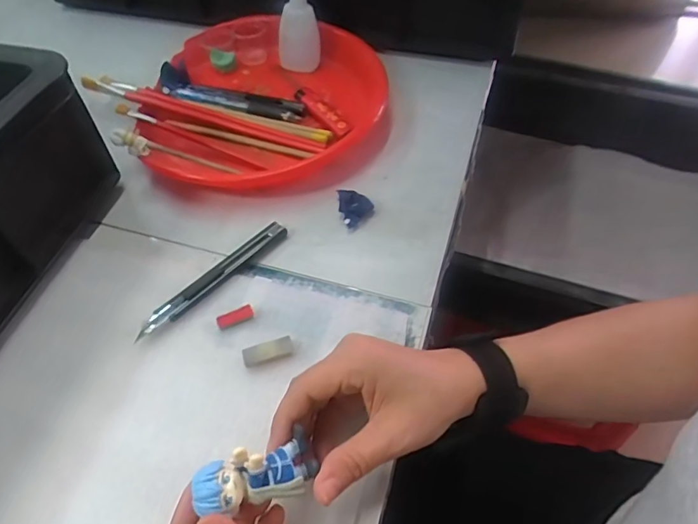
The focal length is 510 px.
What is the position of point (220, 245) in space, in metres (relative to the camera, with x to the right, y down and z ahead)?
(-0.108, -0.014, 0.420)

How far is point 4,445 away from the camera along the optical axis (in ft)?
1.03

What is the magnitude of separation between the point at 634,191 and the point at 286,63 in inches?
22.04

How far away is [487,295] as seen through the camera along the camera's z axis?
58.8 cm

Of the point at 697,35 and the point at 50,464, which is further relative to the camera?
the point at 697,35

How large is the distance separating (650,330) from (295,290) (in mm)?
245

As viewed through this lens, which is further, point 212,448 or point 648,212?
point 648,212

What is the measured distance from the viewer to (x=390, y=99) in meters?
0.51

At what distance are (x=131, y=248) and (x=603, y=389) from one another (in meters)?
0.36

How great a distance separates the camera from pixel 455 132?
1.658 feet

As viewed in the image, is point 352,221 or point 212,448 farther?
point 352,221

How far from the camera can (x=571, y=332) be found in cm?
34.7

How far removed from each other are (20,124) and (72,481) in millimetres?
239

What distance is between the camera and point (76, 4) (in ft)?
2.12

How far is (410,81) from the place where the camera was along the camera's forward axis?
0.54 metres

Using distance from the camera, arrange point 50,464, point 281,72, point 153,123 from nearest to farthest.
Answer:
1. point 50,464
2. point 153,123
3. point 281,72

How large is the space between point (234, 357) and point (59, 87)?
238 millimetres

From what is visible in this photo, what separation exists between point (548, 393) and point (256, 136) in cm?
33.3

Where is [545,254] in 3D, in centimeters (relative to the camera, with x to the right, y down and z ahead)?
(27.9, -1.1, 73.5)

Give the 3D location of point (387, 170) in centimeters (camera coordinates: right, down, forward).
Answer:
(3.4, -8.2, 46.0)

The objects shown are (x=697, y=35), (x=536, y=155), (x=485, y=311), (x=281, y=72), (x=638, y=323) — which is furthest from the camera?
(x=697, y=35)

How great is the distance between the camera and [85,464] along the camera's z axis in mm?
308

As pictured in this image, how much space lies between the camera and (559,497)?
1.498ft
